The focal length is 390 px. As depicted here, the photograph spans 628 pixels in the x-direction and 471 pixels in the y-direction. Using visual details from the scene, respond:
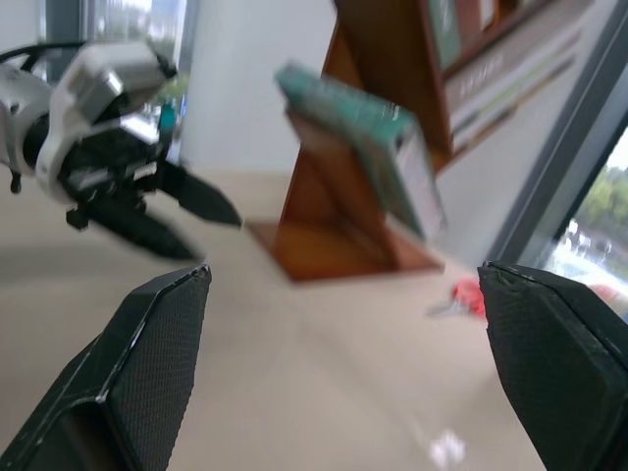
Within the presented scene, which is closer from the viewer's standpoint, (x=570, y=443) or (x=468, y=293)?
(x=570, y=443)

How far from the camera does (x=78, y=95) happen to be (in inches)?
9.15

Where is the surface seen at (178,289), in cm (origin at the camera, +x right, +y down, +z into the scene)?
(-2.6, 1.1, 7.6)

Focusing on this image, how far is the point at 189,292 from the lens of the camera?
0.079 meters

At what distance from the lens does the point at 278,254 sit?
0.477 m

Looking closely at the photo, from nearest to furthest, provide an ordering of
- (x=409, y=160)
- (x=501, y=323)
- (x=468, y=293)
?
(x=501, y=323) < (x=409, y=160) < (x=468, y=293)

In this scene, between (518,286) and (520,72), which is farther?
(520,72)

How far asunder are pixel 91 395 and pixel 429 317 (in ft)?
1.402

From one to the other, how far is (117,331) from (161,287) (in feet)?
0.037

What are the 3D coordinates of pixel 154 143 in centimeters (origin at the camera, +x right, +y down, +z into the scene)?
(-11.8, -7.0, 29.4)

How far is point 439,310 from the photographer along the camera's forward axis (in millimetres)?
464

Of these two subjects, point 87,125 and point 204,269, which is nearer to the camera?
point 204,269

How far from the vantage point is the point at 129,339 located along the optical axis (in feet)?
0.221

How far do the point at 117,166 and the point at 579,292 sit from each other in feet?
0.885

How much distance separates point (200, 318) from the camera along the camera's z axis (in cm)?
9.3

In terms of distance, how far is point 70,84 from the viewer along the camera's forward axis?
23.0 cm

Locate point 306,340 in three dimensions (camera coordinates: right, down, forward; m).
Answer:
(-0.002, 0.096, 0.349)

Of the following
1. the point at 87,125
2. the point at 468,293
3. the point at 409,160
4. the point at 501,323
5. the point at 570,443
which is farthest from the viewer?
the point at 468,293

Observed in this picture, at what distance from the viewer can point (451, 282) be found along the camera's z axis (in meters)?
0.548

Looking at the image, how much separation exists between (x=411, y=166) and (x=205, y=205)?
19.0 cm

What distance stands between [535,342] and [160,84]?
25.3 cm

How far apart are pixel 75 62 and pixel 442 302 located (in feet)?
1.448

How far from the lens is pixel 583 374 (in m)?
0.063
